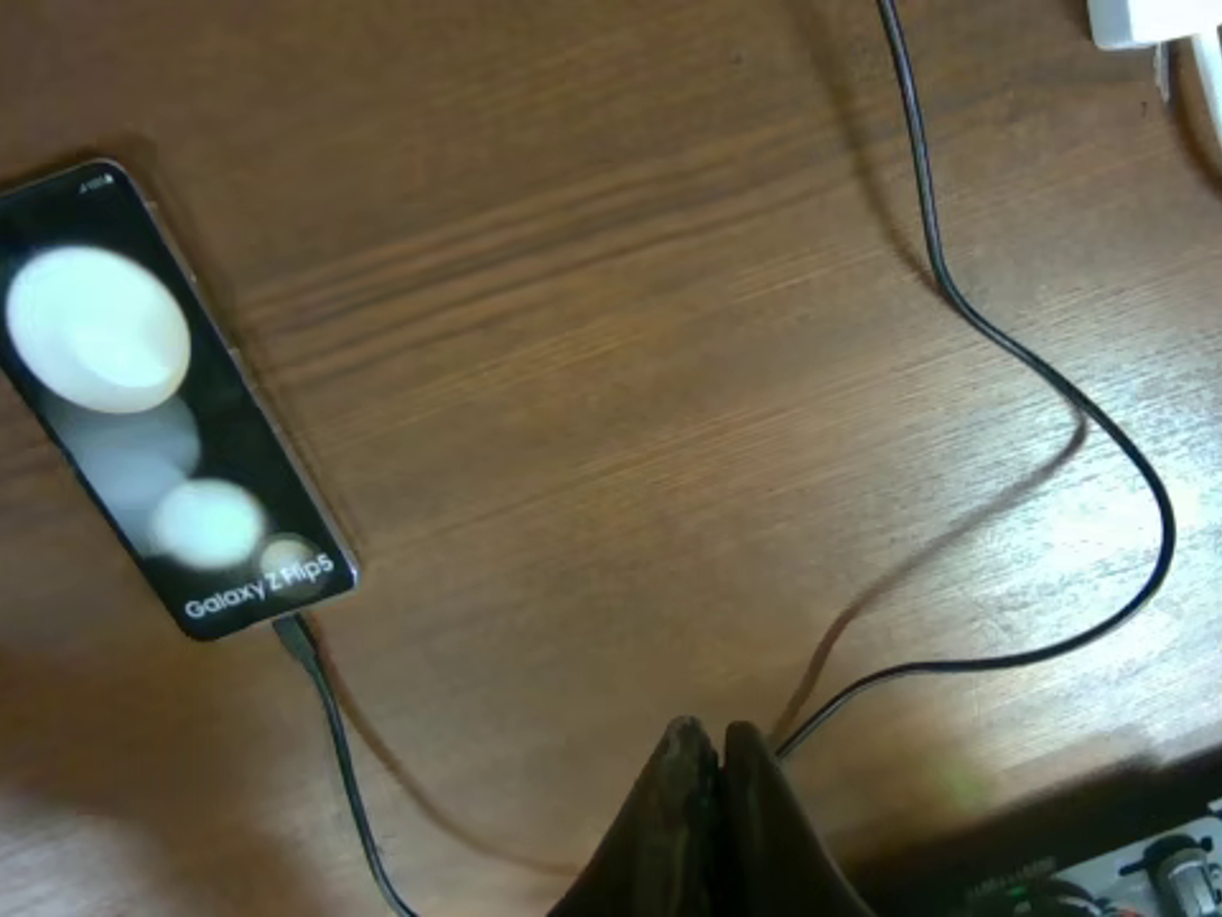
1. How much does the phone measure along its longest side?
[a] 67.9 cm
[b] 42.5 cm
[c] 16.6 cm
[d] 26.6 cm
c
